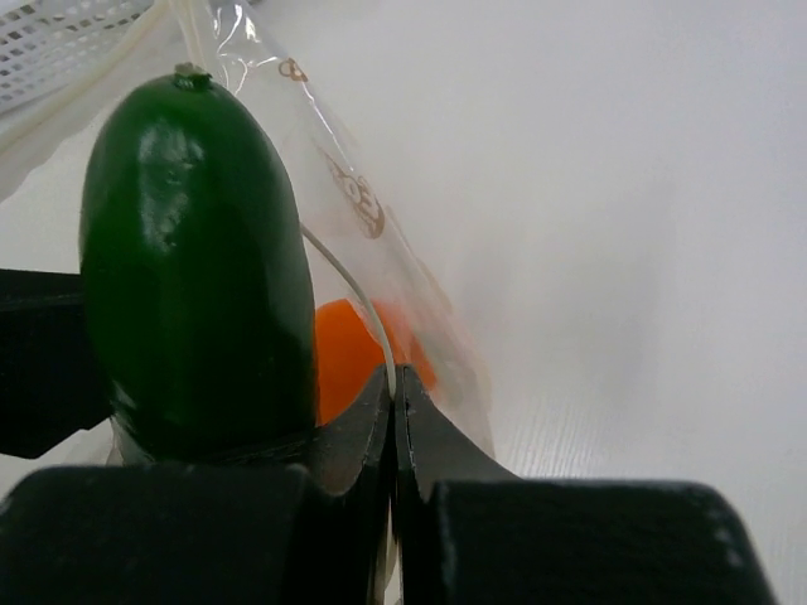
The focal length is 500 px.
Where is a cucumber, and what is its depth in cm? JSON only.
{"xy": [197, 276], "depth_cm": 8.6}
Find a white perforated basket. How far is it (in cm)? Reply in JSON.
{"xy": [52, 38], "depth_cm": 34.8}
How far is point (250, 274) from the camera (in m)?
0.09
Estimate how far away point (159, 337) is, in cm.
9.0
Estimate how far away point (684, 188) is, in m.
0.34
